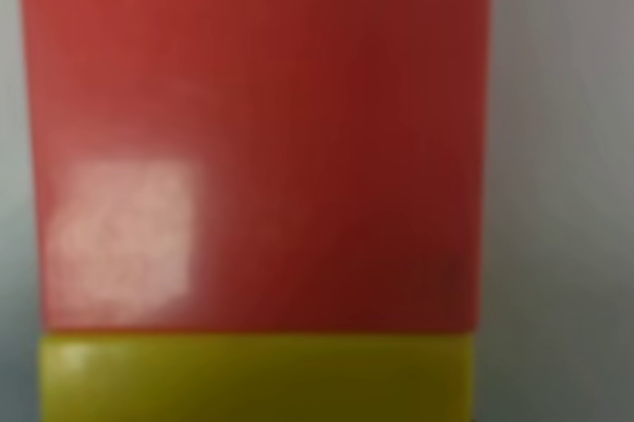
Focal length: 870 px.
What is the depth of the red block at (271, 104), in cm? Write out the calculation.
True size: about 4.5 cm
Opposite edges: (32, 104), (483, 104)
Size in pixels = 483 - 32 = 451 px
Distance from the camera = focal length * true size / size in pixels = 870 * 4.5 / 451 = 8.7 cm
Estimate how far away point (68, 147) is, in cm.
8.9
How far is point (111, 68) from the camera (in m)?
0.088
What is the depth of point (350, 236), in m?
0.089
